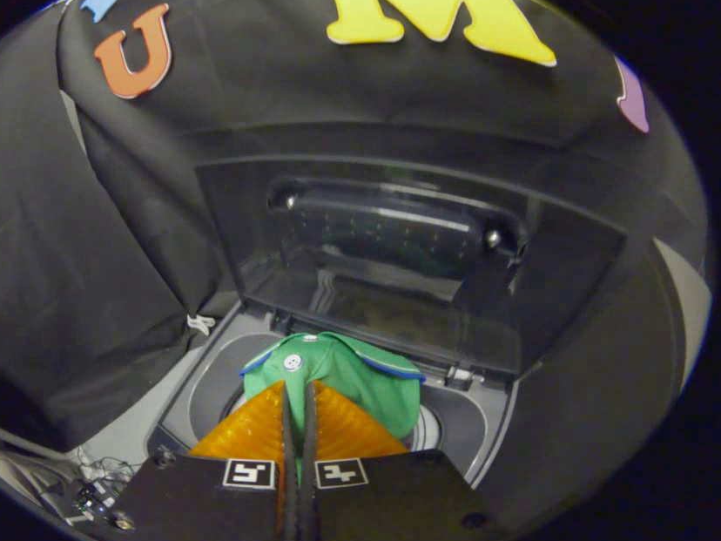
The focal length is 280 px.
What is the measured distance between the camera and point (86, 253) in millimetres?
554

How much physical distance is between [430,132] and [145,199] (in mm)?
816

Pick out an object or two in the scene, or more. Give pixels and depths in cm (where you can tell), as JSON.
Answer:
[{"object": "washer", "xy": [477, 429], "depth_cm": 22.5}, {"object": "lid", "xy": [399, 251]}, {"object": "green shirt", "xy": [360, 382], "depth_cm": 14.9}]

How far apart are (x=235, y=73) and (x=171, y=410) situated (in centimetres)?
64.2

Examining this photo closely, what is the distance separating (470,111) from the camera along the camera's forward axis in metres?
0.358

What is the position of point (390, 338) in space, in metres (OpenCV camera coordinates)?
(0.034, 0.081, 0.288)

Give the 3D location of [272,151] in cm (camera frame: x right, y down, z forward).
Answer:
(-16.2, -27.1, 48.5)

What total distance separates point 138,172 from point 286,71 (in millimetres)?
558

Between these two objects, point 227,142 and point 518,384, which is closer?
point 518,384

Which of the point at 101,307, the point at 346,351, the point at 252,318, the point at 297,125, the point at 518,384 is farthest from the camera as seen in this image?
the point at 101,307

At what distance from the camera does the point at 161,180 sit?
1.886 ft

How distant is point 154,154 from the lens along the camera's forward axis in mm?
511

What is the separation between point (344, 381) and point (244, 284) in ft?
0.729

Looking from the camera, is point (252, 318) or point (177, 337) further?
point (177, 337)

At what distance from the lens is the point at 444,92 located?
1.123 feet

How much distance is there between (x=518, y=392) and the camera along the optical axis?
0.230 metres

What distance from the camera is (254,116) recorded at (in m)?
0.429

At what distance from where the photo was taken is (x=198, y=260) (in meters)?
0.874
